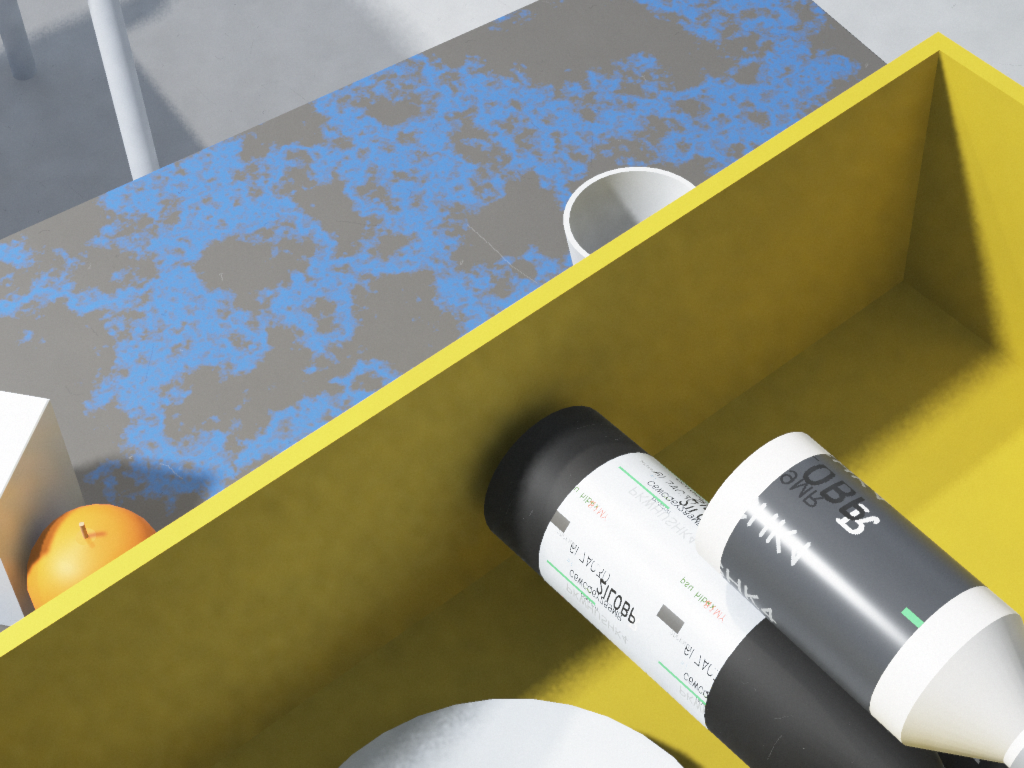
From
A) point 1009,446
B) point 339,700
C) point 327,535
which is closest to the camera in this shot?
point 327,535

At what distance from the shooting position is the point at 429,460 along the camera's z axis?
91.3cm

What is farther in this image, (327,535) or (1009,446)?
(1009,446)

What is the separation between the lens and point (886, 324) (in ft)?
3.627

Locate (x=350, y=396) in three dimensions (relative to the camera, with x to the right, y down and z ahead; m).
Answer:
(-0.087, 0.007, 1.092)

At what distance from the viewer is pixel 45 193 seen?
2187 mm

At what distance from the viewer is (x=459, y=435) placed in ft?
3.010

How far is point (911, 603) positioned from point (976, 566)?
242mm

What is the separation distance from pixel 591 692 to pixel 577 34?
0.482 metres

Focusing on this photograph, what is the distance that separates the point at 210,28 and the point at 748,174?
1511 millimetres

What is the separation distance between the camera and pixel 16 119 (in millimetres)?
2265

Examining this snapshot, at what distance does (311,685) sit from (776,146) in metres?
0.338

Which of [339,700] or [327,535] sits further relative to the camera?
[339,700]

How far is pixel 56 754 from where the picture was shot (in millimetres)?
857

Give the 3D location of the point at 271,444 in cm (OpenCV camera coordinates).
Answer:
(-12.8, 3.2, 107.3)

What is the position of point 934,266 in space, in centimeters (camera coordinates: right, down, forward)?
(22.9, -6.4, 109.5)

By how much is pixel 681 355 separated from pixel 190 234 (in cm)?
32.6

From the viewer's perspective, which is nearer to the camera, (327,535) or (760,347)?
(327,535)

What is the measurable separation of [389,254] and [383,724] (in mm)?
310

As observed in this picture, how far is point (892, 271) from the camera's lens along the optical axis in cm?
111.0

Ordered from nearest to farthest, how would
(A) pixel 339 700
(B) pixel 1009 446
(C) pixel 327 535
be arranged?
(C) pixel 327 535
(A) pixel 339 700
(B) pixel 1009 446

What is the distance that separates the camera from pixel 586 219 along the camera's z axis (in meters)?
1.086

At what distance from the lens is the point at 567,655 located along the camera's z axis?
978 mm
